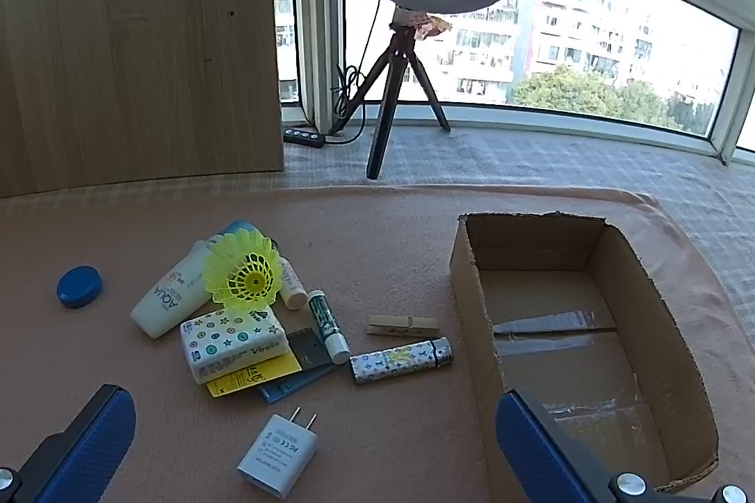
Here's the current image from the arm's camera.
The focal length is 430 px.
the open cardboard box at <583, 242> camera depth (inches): 13.7
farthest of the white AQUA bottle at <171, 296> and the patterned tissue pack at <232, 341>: white AQUA bottle
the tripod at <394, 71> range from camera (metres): 0.464
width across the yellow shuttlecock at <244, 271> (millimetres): 61
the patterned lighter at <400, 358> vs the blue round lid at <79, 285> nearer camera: patterned lighter
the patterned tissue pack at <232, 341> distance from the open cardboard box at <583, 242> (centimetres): 32.2
